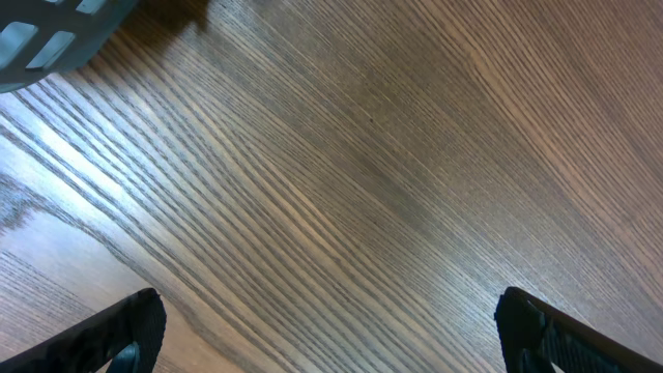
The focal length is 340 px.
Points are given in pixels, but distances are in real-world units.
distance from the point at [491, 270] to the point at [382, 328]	8.7 centimetres
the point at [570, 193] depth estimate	22.4 centimetres
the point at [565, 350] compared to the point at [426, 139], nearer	the point at [565, 350]
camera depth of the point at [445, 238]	22.6 centimetres
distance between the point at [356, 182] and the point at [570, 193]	14.5 centimetres
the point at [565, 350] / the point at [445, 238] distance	16.0 centimetres
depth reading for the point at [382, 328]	24.0 centimetres
